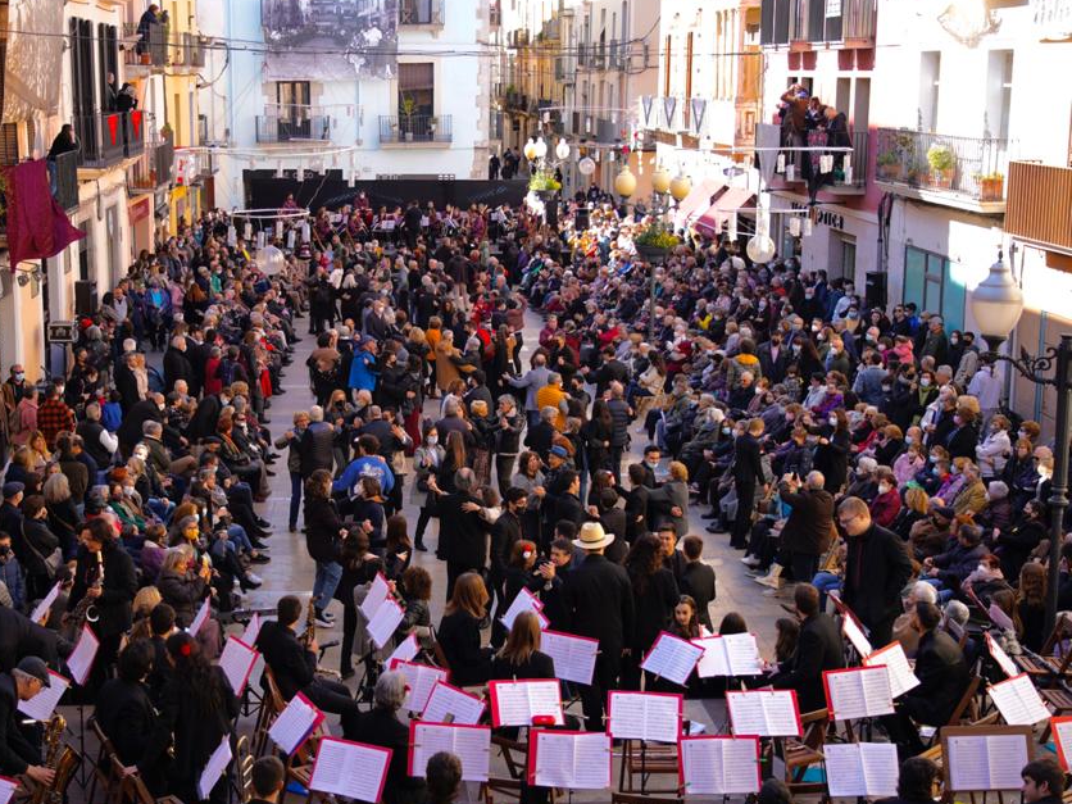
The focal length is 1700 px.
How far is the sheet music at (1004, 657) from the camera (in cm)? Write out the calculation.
Edge pixels: (984, 633), (1016, 676)
Real size ~ 36.0 cm
Size in pixels = sqrt((1016 - 984)**2 + (676 - 633)**2) = 54 px
Depth = focal length * real size / size in pixels = 1700 * 36.0 / 54 = 1133.3 cm
